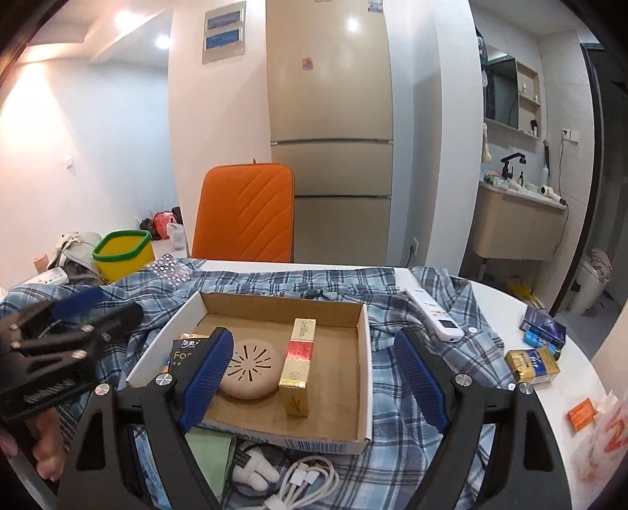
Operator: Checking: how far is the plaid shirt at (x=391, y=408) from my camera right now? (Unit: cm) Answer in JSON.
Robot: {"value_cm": 20.0}
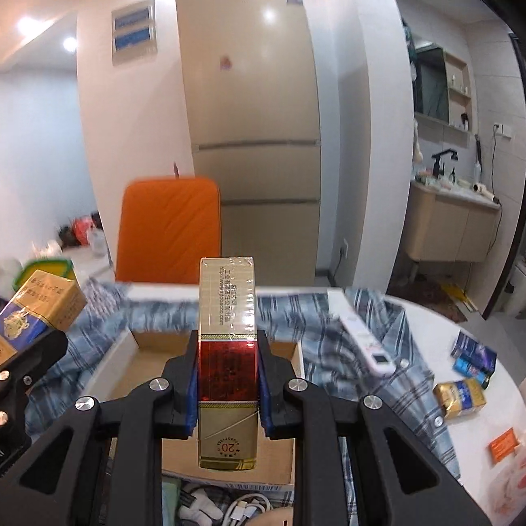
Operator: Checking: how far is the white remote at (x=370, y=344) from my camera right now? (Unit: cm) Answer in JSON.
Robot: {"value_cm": 29.2}
